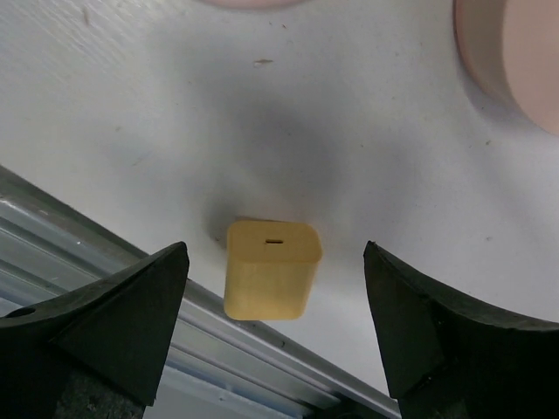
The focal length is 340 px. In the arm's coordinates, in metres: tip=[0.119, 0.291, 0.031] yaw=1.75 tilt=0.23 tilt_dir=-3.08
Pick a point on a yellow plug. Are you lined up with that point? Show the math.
Yellow plug: pixel (272, 271)
Spot straight below the gripper: (274, 250)
Error right in the image ≈ 0.000 m
Error up in the image ≈ -0.007 m
Image right, in the arm's axes = (cos(yaw), sin(yaw)) = (cos(1.75), sin(1.75)) = (-0.178, 0.984)
Image up, in the arm's axes = (-sin(yaw), cos(yaw)) = (-0.984, -0.178)
Move = error right · image right + error up · image up = 0.000 · (-0.178, 0.984) + (-0.007) · (-0.984, -0.178) = (0.007, 0.001) m
Goal = tip + move = (0.119, 0.291) + (0.007, 0.001) = (0.126, 0.292) m
Distance to move = √(0.007² + 0.001²) = 0.007 m
Lined up (within 0.02 m)? 0.007 < 0.02, so yes
